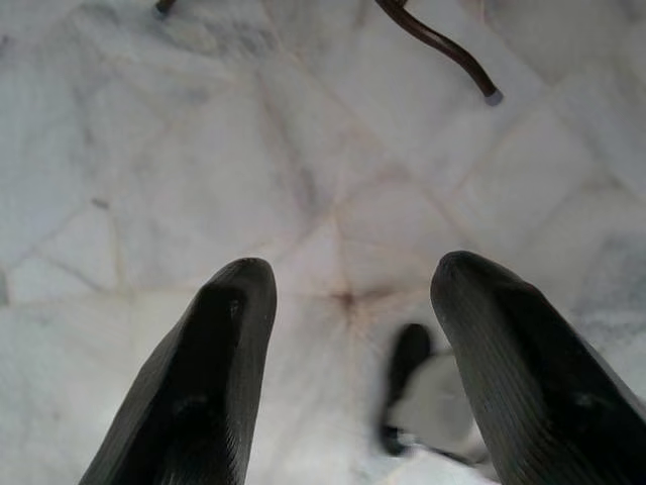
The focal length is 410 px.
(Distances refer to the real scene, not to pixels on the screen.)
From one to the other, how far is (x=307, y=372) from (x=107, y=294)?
0.368 metres

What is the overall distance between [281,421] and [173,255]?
0.330m

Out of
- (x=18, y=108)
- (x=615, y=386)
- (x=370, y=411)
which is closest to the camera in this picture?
(x=615, y=386)

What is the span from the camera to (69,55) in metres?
0.823

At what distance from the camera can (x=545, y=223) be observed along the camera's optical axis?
699mm

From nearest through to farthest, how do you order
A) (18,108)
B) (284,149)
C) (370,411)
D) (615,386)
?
(615,386) < (370,411) < (284,149) < (18,108)

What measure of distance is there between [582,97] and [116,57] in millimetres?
932

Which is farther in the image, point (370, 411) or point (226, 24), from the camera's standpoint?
point (226, 24)

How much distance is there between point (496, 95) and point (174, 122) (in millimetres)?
599

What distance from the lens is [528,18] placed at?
83.6cm

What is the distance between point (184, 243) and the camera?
70.6 centimetres

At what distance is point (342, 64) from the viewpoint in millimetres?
751

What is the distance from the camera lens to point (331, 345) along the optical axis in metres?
0.666

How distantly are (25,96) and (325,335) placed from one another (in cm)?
76.2

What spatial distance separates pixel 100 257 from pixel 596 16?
109.0 cm

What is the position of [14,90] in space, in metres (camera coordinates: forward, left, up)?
(0.819, 0.629, 0.310)

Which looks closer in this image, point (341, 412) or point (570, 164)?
point (341, 412)

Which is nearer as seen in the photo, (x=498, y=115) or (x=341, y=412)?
(x=341, y=412)

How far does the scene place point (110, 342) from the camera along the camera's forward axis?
0.690 metres

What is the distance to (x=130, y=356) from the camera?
26.94 inches

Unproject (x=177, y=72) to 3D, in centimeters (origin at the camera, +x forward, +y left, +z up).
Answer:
(77.5, 28.5, 32.7)

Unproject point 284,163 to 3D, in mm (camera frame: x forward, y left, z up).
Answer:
(718, 75, 142)

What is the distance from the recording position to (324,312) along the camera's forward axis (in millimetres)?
675
